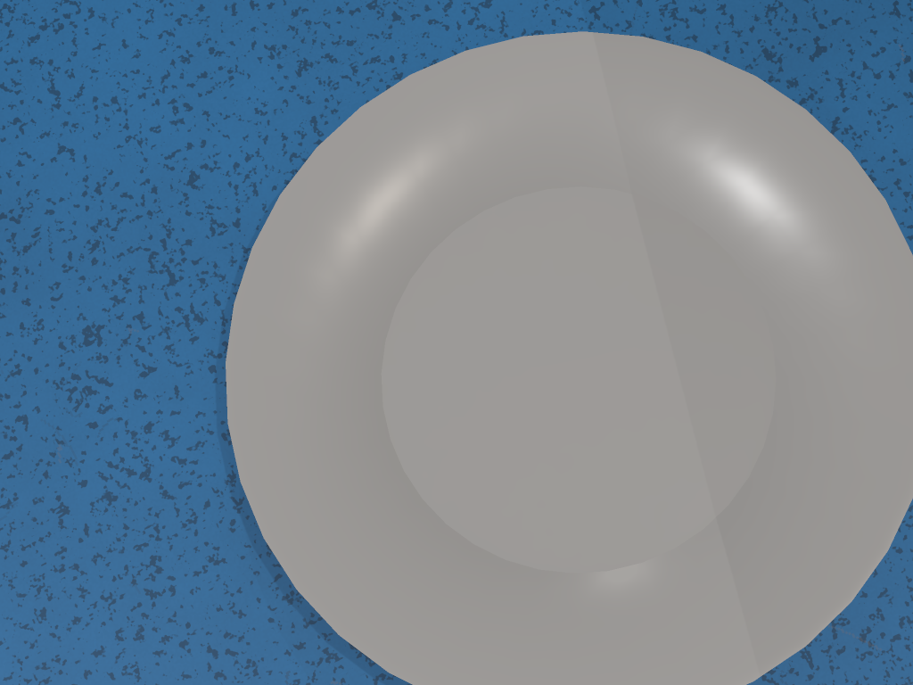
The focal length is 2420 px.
> Could you work out the distance between the spot at pixel (317,643) and the plate seen at (577,371)? Measure in cm. Round it.
9 cm
> how far is the spot at pixel (727,210) from the spot at pixel (568,478) in real life
Measure in cm. Round it.
8 cm
> From this vantage point, how far off is the spot at pixel (317,643)? Measure in cm. Round it.
60 cm
> Camera distance of the plate seen at (577,371)? Measure in cm. Round it.
61 cm
> What's the camera's distance to the spot at pixel (97,682)? Measure in cm. Round it.
60 cm
> What's the spatial distance between the spot at pixel (769,300) and the spot at pixel (271,379)? Measure in cm. Round it.
13 cm
